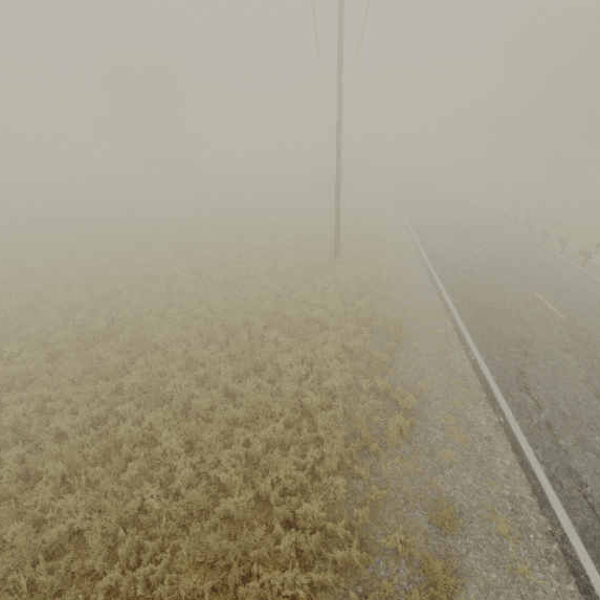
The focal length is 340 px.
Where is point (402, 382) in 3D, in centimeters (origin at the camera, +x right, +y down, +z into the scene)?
(290, 233, 952)

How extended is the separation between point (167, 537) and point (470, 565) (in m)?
5.27

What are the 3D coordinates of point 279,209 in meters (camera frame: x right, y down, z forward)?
(-1.80, -7.68, 28.34)

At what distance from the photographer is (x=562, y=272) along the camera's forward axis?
1579 centimetres

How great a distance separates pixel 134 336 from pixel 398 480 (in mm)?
8875

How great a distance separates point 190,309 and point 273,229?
12054 mm

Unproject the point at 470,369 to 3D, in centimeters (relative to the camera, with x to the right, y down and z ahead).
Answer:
(505, 204, 995)

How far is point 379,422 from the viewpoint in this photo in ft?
27.2

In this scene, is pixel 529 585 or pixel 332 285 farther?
pixel 332 285

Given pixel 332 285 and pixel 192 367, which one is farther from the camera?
pixel 332 285

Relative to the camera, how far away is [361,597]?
529 cm

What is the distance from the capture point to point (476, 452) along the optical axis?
7.47m

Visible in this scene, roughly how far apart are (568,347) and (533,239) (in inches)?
519

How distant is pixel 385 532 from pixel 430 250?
15829 millimetres

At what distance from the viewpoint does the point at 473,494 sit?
6636mm

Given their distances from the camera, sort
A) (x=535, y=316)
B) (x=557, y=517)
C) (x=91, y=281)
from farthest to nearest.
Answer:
(x=91, y=281), (x=535, y=316), (x=557, y=517)

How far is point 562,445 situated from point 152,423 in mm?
9553

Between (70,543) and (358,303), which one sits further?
(358,303)

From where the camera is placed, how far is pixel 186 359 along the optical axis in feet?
35.1

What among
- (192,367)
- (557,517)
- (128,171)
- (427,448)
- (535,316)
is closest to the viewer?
(557,517)

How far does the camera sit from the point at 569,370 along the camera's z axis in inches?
373
